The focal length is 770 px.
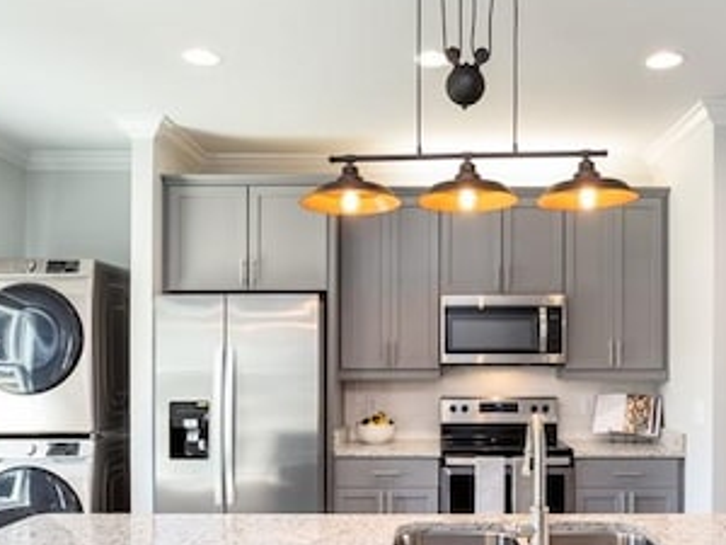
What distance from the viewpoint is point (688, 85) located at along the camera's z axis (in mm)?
3403

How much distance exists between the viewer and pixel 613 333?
4.18 meters

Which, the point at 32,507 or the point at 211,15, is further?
the point at 32,507

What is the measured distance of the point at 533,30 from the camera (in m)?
2.91

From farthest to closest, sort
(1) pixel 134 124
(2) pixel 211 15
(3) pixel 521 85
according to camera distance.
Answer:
(1) pixel 134 124
(3) pixel 521 85
(2) pixel 211 15

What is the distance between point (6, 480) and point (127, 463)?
60 cm

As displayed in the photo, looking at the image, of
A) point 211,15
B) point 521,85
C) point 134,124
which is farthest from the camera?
point 134,124

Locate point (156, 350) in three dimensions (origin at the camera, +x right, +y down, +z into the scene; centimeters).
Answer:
(-104, 41, 402)

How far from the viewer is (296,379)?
3.87 m

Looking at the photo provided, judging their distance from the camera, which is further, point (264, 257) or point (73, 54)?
point (264, 257)

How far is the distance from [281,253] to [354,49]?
1.42m

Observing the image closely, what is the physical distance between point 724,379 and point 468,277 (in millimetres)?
1472

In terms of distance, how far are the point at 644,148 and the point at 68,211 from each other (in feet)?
11.1

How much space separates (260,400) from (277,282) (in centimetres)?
70

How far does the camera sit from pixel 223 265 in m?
4.29

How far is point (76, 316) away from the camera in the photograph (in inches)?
157

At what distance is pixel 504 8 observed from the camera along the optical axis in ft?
9.01

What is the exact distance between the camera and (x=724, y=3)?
2.66 meters

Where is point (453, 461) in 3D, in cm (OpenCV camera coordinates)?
(47, 98, 389)

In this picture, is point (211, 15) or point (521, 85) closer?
point (211, 15)

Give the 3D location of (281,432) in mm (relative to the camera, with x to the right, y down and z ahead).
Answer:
(-400, 809, 3846)

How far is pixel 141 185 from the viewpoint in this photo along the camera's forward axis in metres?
4.18

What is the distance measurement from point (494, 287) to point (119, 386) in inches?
83.6
